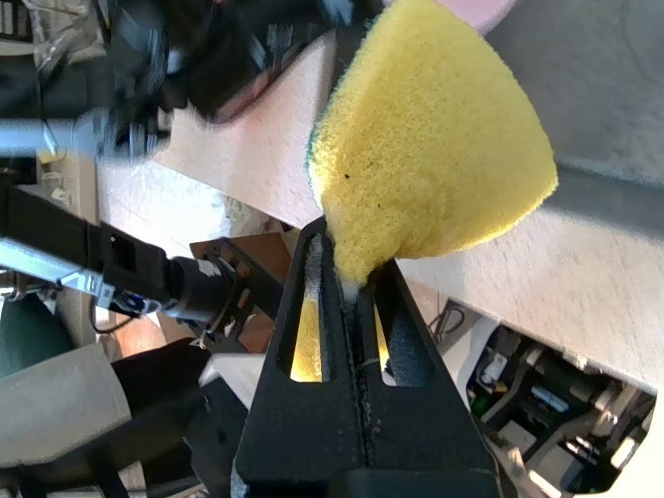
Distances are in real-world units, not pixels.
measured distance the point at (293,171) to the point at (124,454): 366mm
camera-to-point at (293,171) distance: 587mm
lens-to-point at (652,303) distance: 346mm
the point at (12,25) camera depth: 1137mm
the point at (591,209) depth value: 381mm
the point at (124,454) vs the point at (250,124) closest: the point at (124,454)
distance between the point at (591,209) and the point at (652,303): 78mm
